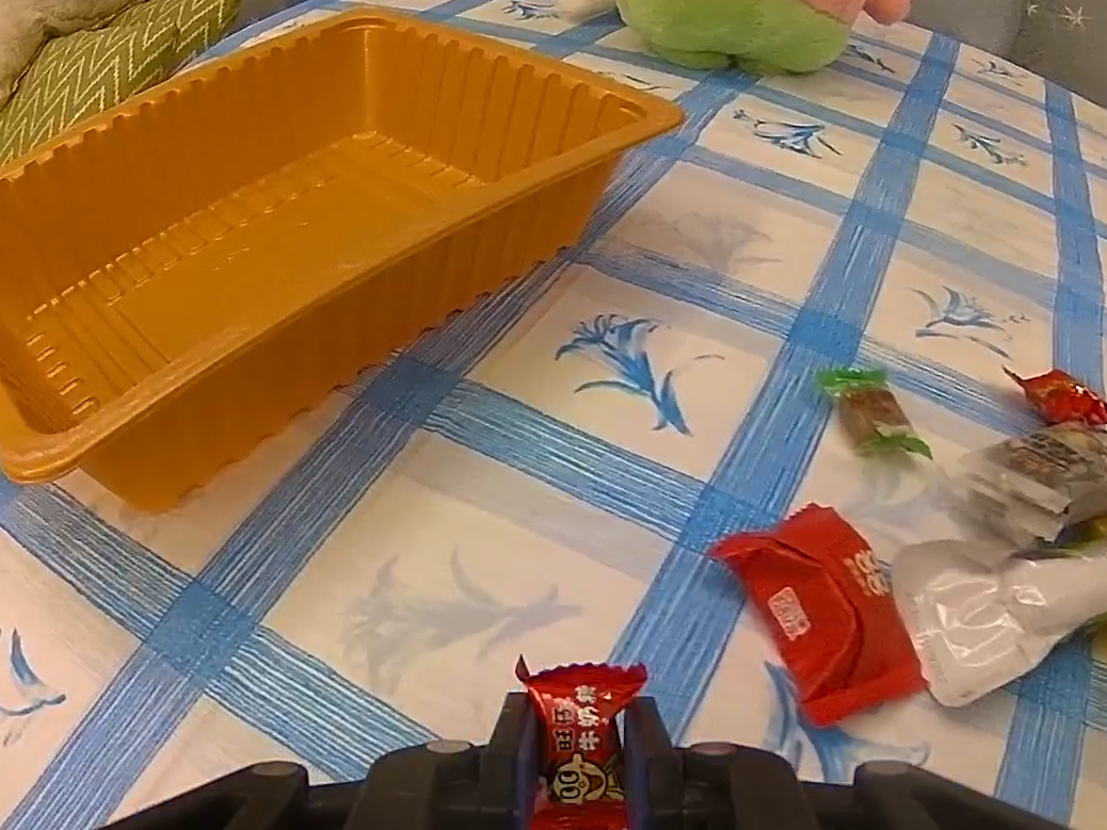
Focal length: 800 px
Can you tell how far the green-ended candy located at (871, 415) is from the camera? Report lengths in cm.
around 26.4 cm

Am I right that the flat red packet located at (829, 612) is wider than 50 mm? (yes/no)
no

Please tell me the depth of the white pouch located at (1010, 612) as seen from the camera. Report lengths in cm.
around 21.3 cm

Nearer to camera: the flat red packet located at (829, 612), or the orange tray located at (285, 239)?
the flat red packet

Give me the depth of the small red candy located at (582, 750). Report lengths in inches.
around 5.6 in

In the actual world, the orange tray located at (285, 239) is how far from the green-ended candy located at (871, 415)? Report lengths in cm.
around 26.0 cm

